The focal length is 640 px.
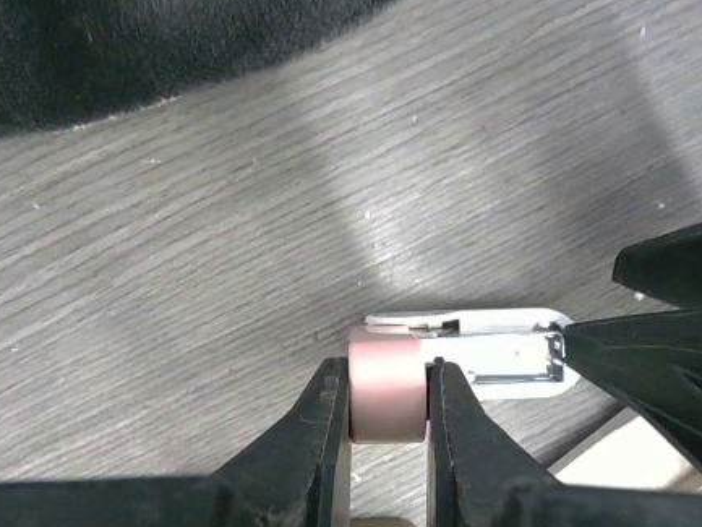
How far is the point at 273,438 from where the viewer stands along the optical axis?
0.096 m

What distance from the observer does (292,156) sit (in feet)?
0.642

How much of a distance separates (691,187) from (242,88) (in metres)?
0.149

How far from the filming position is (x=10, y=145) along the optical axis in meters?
0.189

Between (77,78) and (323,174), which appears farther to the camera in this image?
(323,174)

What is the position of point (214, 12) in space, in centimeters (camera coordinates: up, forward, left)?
(5.3, 13.9, 2.8)

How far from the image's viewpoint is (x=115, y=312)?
7.68 inches

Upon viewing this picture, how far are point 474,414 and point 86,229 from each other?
0.445 feet

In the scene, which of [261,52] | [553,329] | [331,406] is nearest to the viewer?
[331,406]

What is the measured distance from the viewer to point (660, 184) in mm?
207

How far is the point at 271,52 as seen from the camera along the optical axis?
0.143 m

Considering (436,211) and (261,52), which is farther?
(436,211)

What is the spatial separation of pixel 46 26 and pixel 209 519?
134 mm

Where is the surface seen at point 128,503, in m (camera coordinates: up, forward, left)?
(-0.014, 0.037, 0.013)

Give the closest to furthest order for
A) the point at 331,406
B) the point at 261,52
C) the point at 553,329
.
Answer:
the point at 331,406 → the point at 261,52 → the point at 553,329

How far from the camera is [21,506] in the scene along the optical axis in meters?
0.034

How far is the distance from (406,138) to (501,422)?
0.099m

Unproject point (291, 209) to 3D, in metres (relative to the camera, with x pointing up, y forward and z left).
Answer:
(0.016, 0.197, 0.018)

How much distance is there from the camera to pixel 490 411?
208 millimetres

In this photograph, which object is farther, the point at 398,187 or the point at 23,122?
the point at 398,187

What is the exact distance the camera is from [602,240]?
0.207 metres

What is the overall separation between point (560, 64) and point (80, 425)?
7.35 inches
